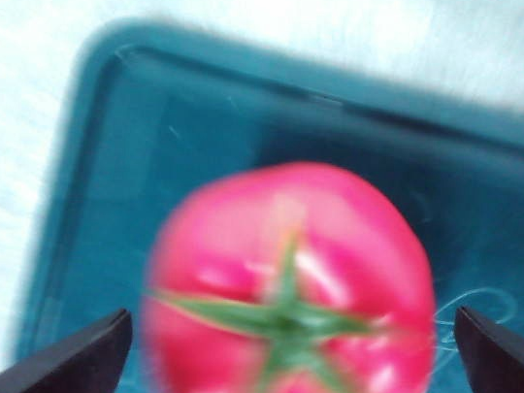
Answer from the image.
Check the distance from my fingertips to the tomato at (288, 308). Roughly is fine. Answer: About 1 inch
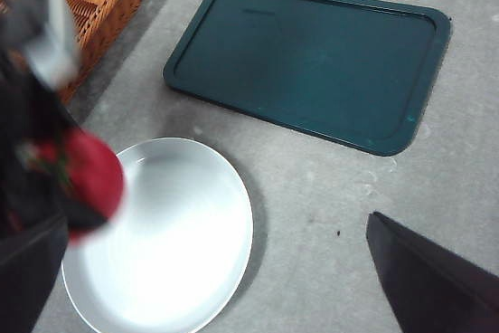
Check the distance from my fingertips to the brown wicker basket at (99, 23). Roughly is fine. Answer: About 15 inches
